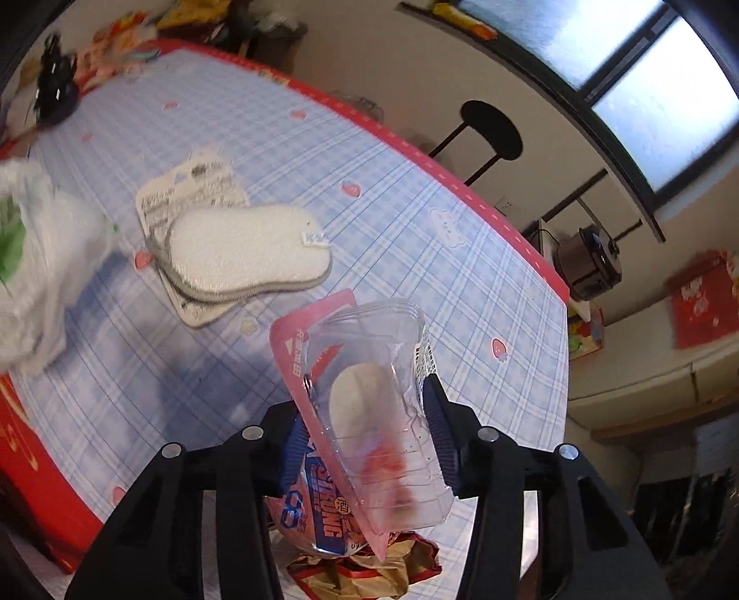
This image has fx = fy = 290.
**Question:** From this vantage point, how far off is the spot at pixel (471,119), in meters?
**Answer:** Depth: 0.721 m.

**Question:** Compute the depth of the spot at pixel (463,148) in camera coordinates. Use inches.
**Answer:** Approximately 42.4 in.

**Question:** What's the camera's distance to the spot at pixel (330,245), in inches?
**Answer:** Roughly 11.8 in.

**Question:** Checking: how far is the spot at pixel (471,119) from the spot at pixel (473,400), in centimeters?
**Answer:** Just about 85.0 cm.

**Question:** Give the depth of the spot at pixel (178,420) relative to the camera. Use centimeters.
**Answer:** The spot at pixel (178,420) sits about 18.5 cm away.

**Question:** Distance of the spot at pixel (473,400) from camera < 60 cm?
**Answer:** yes

